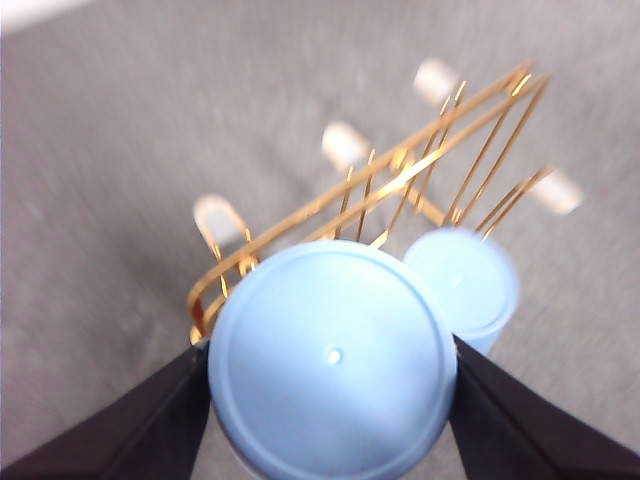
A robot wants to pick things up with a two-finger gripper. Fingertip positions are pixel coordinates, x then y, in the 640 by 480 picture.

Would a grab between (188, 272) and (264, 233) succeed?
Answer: Yes

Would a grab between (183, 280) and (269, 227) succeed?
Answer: Yes

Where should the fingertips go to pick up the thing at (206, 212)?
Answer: [[190, 267], [257, 230]]

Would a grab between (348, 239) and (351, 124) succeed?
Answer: Yes

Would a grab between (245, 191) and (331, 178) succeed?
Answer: No

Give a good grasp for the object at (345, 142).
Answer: [[306, 176], [372, 173]]

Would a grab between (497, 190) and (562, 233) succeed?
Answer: Yes

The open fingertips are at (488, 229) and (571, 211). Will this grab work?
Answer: Yes

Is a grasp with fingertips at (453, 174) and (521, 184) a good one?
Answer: No

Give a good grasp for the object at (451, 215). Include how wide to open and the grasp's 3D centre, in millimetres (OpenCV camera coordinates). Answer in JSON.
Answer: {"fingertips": [[484, 155], [511, 169]], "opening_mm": 25, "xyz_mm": [146, -67, 390]}

